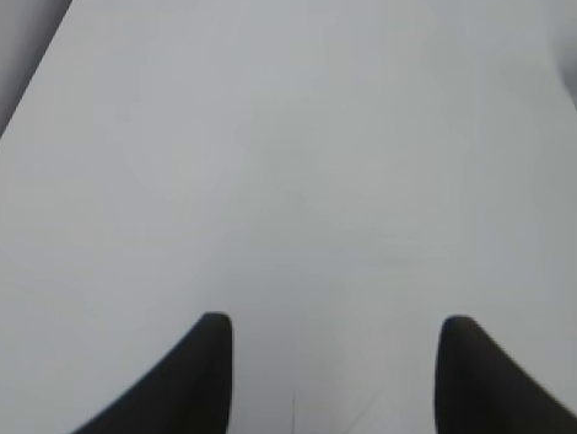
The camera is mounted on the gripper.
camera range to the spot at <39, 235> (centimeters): 44.3
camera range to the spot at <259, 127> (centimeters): 49.3
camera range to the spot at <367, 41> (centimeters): 55.2
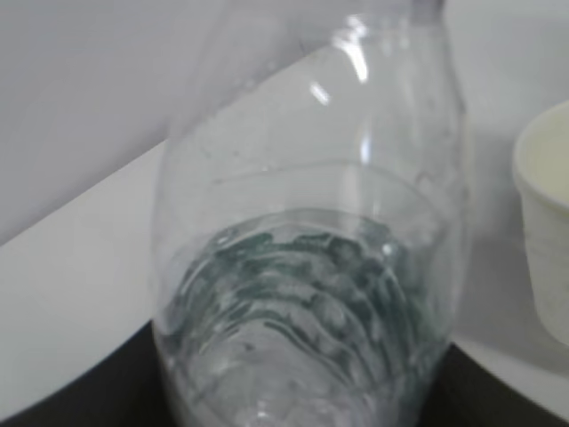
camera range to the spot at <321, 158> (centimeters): 33.7
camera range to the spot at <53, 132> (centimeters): 35.0
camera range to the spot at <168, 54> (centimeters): 39.7
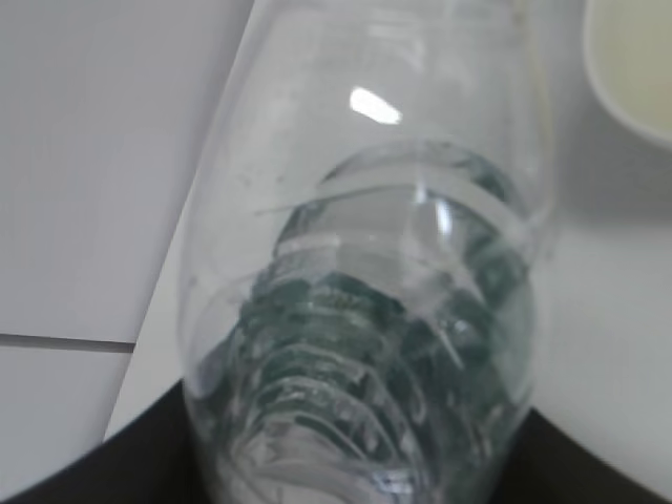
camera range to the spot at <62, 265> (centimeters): 35.4
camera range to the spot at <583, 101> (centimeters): 23.9
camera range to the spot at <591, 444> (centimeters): 20.5
